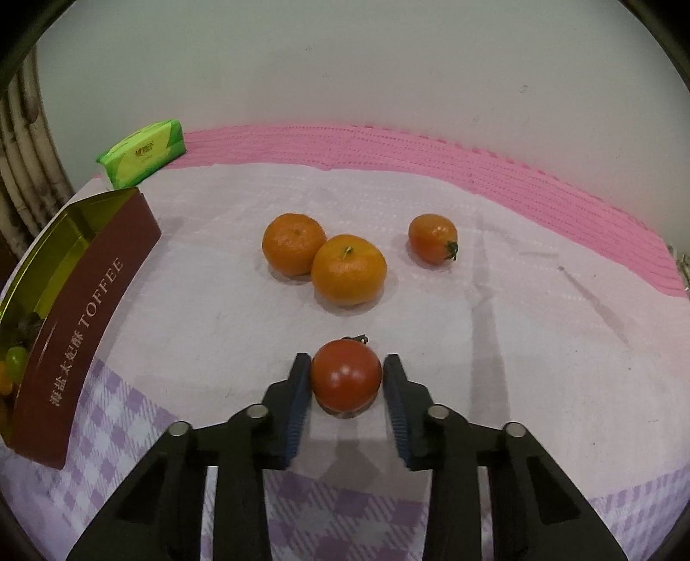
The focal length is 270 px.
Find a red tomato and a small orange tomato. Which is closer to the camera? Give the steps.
Red tomato: at (346, 376), depth: about 10.0 cm
Small orange tomato: at (431, 238), depth: about 15.2 cm
Depths: 10.0 < 15.2
Closer: red tomato
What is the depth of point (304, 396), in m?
0.10
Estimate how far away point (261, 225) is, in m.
0.19
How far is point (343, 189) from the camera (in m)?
0.22
